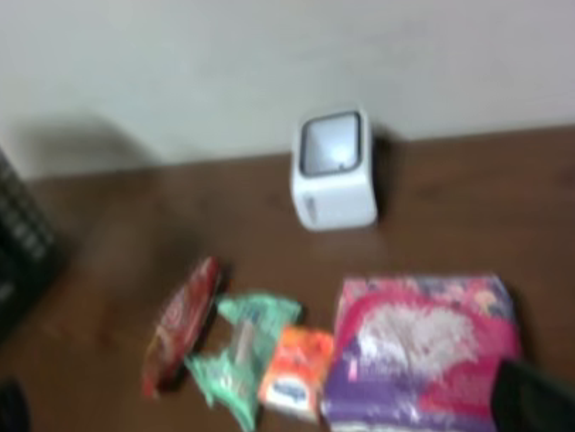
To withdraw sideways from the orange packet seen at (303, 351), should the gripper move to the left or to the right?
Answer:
Left.
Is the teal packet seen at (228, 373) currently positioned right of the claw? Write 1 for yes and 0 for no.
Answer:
0
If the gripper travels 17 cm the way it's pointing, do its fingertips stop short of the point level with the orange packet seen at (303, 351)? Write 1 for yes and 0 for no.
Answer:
1
